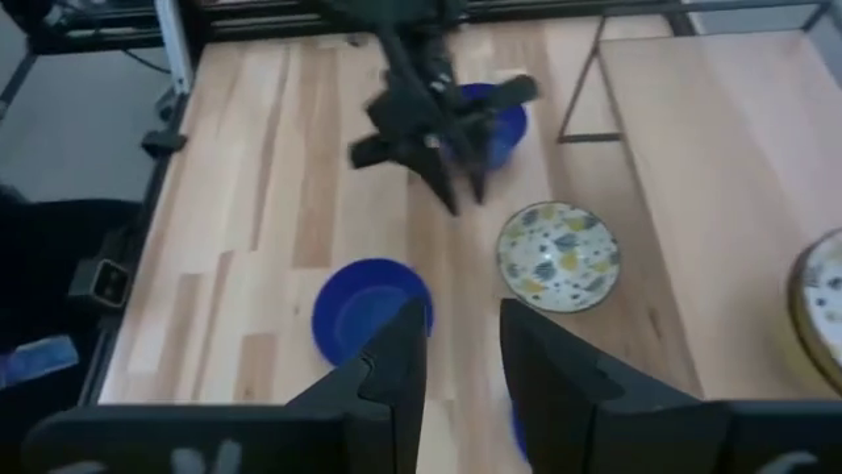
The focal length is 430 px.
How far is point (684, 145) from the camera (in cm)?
35.3
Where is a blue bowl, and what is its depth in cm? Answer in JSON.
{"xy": [363, 295], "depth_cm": 45.6}
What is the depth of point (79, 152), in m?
0.597
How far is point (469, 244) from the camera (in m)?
0.483
